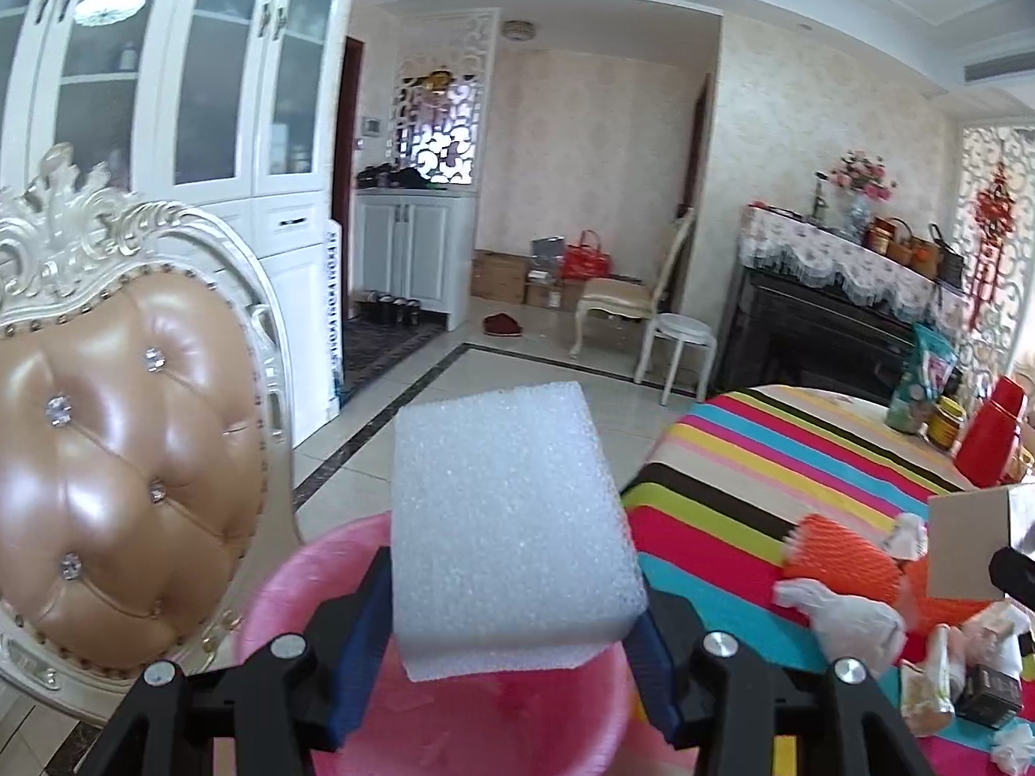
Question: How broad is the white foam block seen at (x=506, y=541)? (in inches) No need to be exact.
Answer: roughly 2in

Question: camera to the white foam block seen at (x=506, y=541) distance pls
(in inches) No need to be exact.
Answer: I'd say 4in.

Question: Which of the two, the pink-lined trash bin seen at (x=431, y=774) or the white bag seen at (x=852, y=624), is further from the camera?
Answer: The pink-lined trash bin is more distant.

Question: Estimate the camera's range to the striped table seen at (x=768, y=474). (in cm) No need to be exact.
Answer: Approximately 53cm.

